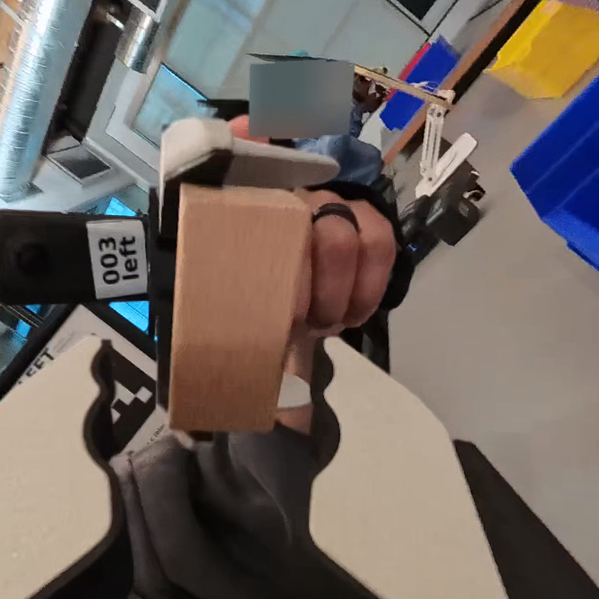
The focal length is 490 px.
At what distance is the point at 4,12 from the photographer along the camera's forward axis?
3.398 metres

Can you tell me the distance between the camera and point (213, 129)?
0.127 meters

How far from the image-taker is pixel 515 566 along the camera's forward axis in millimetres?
69

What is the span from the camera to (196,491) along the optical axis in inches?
15.02

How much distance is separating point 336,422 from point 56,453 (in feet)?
0.174

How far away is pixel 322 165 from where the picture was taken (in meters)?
0.167

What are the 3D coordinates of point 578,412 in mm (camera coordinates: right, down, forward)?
(177, 78, 346)

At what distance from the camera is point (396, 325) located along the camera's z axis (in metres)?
0.752

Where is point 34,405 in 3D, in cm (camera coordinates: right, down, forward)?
(-5.4, 2.1, 8.8)

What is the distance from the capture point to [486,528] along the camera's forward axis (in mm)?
75

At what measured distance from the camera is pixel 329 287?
225 millimetres

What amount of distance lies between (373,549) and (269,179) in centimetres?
12.2

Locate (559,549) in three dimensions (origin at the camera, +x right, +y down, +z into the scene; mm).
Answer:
(37, 37, 74)

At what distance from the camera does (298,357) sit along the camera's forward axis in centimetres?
24.5
